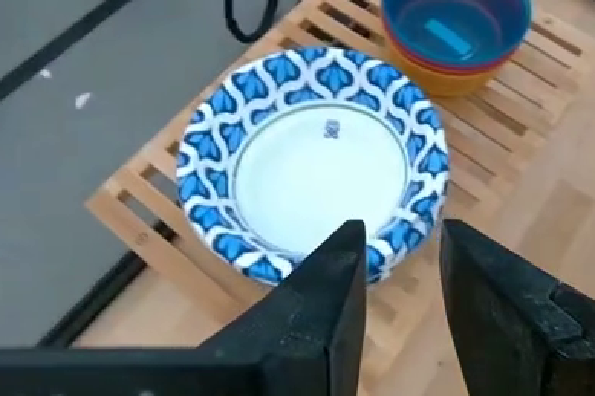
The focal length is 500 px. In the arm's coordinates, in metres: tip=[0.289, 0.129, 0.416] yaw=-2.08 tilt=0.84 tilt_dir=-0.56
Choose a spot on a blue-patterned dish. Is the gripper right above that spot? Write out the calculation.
Blue-patterned dish: pixel (312, 149)
Going straight down, the gripper lands at: (357, 373)
Gap right in the picture ≈ -0.042 m
Gap up in the picture ≈ 0.157 m
Picture right, in the arm's axes = (cos(yaw), sin(yaw)) = (cos(-2.08), sin(-2.08)) = (-0.487, -0.873)
Picture up, in the arm's axes = (-sin(yaw), cos(yaw)) = (0.873, -0.487)
Move = gap right × picture right + gap up × picture up = -0.042 × (-0.487, -0.873) + 0.157 × (0.873, -0.487) = (0.158, -0.040) m
Target = tip + move = (0.289, 0.129) + (0.158, -0.040) = (0.447, 0.089) m
Distance to move = √(0.158² + (-0.040)²) = 0.163 m
Lined up (within 0.02 m)? 0.163 ≥ 0.02, so no
